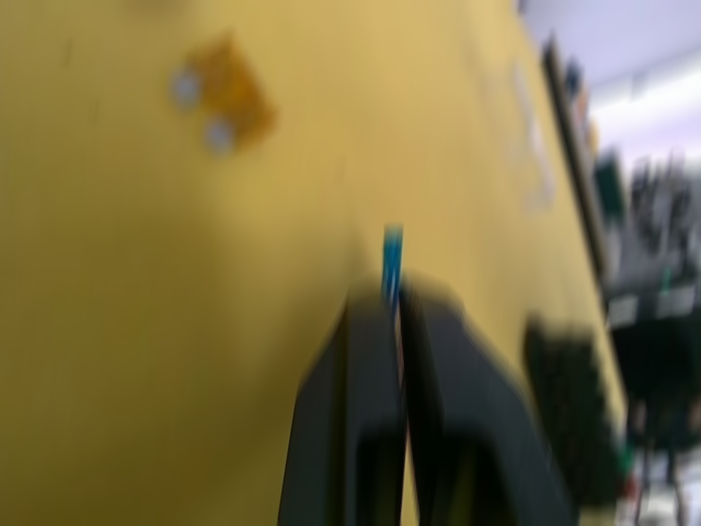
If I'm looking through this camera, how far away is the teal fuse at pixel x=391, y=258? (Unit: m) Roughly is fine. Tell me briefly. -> About 0.10 meters from the camera.
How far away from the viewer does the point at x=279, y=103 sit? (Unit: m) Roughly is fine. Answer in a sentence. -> I'd say 0.10 meters.
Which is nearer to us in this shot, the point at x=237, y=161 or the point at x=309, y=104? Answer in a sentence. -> The closer one is the point at x=237, y=161.
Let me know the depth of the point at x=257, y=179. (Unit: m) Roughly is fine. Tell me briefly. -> 0.09 meters from the camera.
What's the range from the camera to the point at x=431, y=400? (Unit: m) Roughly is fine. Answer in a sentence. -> It's roughly 0.06 meters from the lens.
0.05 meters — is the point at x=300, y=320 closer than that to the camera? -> no
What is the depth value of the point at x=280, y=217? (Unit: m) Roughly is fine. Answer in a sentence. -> I'd say 0.09 meters.
